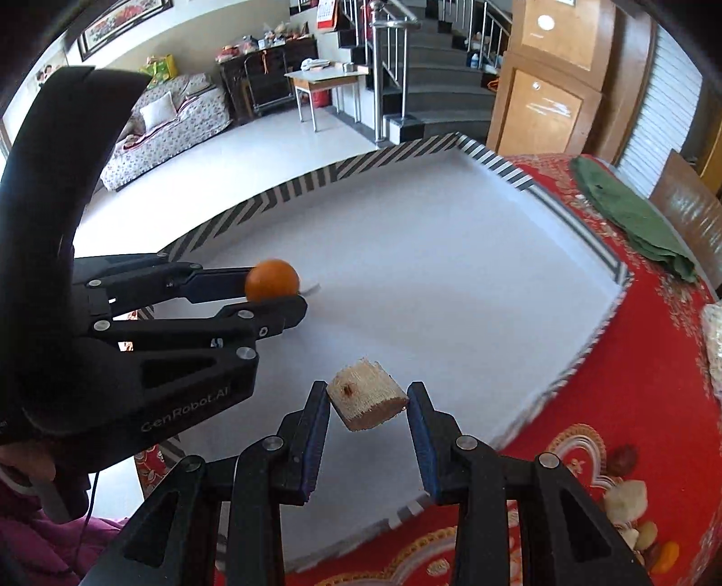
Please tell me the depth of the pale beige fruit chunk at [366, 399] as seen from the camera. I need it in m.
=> 0.102
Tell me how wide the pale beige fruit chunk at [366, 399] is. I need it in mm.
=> 26
